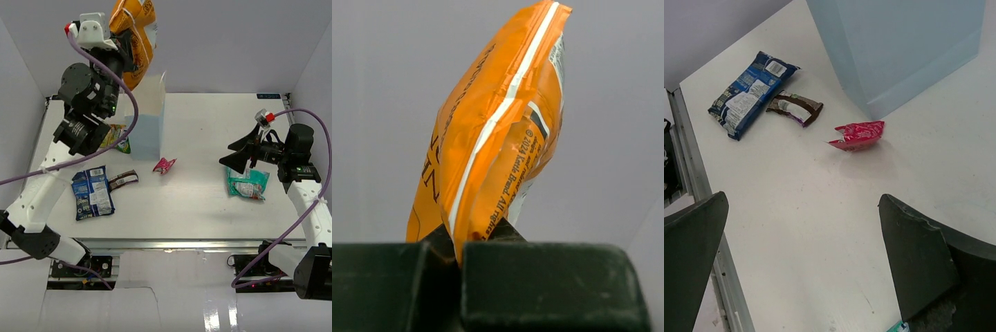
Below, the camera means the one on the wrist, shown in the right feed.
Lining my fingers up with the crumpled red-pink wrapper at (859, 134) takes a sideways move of 7.6 cm right.
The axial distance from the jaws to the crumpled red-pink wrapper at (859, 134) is 23.3 cm.
